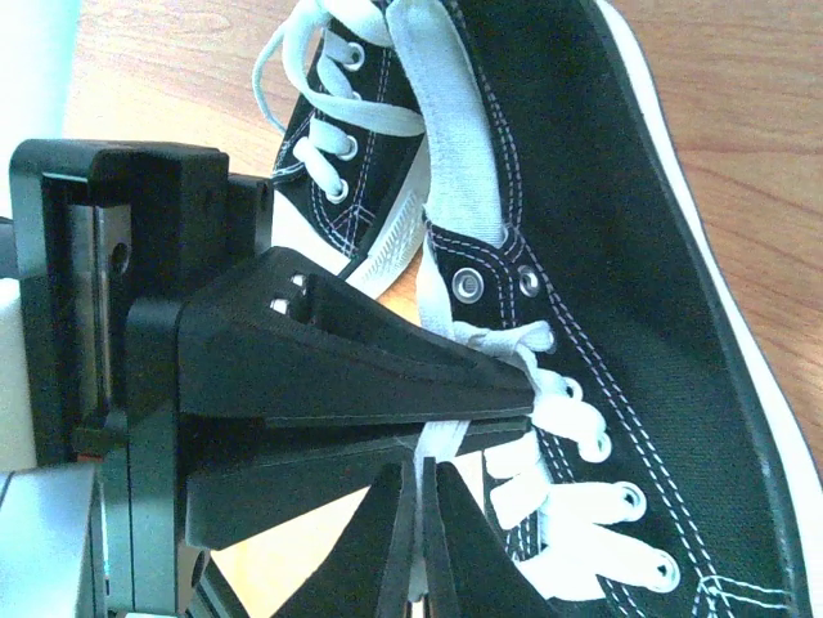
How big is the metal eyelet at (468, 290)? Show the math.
Actual span ≈ 1.0 cm
Endpoints: (468, 268), (468, 303)
Span in pixels = 303 - 268 = 35 px
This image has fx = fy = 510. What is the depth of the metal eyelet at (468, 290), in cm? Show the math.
Distance = focal length * actual span / span in pixels = 510 * 1.0 / 35 = 14.6 cm
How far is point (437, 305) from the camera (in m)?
0.147
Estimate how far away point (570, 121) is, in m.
0.144
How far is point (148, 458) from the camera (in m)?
0.094
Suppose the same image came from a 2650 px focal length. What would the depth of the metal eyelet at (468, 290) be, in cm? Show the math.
Distance = focal length * actual span / span in pixels = 2650 * 1.0 / 35 = 75.7 cm
